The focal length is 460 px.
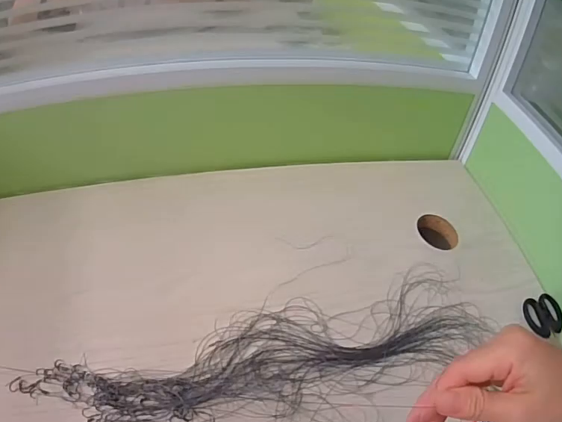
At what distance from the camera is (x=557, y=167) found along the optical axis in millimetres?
492

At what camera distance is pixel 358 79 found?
0.585m

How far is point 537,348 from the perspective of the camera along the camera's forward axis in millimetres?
215

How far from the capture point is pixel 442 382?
244mm

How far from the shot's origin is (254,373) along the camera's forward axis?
15.48 inches

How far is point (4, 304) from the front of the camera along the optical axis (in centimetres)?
38.8

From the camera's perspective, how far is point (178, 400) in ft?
1.185

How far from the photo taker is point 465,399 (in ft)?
0.763

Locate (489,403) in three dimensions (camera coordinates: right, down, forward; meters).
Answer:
(0.123, 0.101, 0.225)

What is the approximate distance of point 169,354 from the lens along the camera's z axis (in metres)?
0.391
